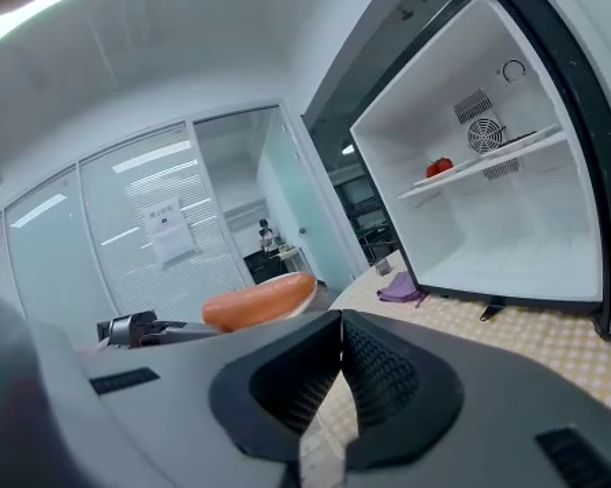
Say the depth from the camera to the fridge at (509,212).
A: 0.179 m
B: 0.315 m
B
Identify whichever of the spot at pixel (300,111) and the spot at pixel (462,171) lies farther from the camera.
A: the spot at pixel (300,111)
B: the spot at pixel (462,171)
A
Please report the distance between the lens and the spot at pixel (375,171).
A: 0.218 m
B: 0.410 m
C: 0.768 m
B
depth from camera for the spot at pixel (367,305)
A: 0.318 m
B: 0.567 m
B
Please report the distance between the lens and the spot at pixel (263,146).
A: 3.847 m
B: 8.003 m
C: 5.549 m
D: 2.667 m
D
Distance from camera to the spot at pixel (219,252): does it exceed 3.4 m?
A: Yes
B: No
B
